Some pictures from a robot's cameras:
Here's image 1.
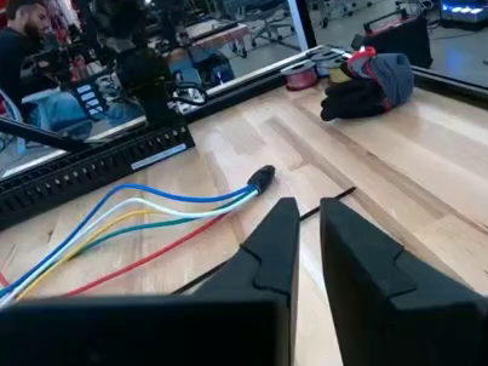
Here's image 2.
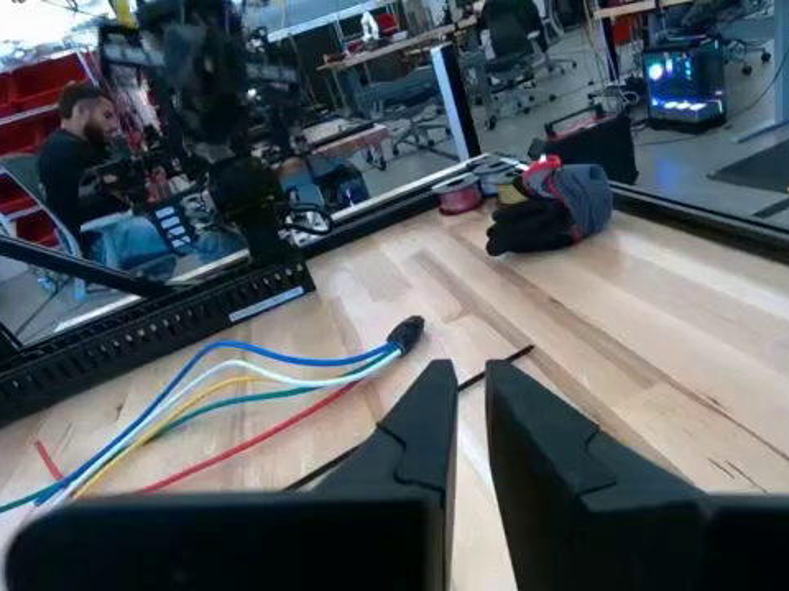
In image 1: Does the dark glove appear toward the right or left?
right

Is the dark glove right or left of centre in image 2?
right

